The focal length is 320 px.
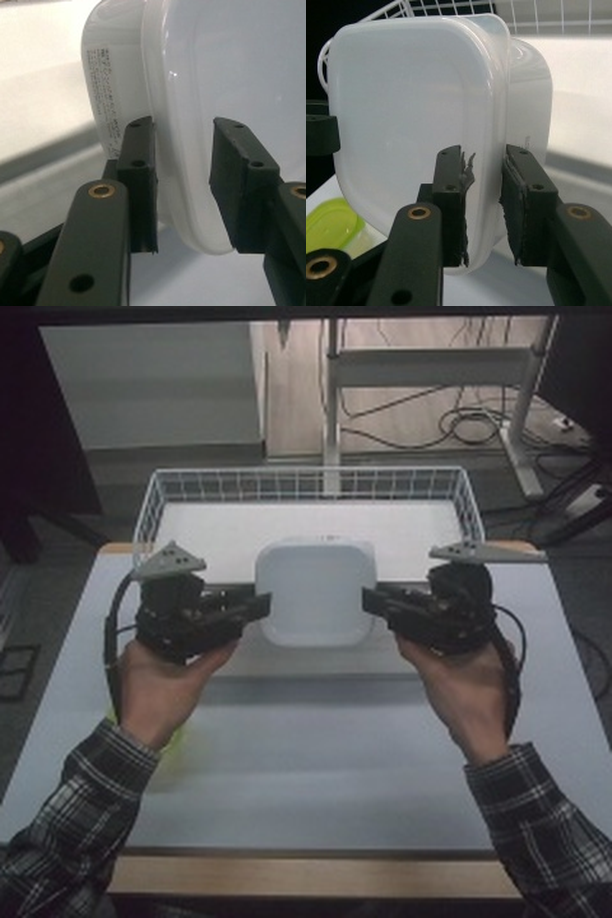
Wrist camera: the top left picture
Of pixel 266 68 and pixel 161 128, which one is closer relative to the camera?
pixel 161 128

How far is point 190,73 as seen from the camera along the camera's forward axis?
0.11m

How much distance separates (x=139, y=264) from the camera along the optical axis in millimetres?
326

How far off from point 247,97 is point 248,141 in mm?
56

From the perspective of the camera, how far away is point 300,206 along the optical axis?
0.220 feet

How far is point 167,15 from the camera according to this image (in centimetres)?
10.0

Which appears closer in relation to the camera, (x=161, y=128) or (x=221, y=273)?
(x=161, y=128)

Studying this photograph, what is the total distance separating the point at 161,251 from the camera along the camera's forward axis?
1.121 feet

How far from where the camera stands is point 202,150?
0.12 metres

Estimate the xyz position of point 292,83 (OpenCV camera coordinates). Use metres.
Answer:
(0.073, -0.037, 0.162)

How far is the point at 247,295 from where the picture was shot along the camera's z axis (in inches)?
12.79

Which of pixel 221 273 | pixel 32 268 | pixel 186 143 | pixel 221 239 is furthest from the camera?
pixel 221 273

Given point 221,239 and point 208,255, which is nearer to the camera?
point 221,239

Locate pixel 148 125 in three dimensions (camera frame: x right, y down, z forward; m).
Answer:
(-0.001, -0.009, 0.105)

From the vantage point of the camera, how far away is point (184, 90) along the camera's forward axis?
107 millimetres

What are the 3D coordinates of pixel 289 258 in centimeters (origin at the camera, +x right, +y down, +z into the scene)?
(3.0, 2.3, 6.7)

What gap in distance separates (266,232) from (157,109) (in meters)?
0.06

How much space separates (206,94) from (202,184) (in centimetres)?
3.4

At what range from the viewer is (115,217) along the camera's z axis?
0.209 feet

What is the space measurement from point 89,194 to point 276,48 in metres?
0.12

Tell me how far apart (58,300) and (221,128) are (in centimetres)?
7.0

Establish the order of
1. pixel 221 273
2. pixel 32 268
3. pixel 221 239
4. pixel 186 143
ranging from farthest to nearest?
pixel 221 273, pixel 221 239, pixel 186 143, pixel 32 268
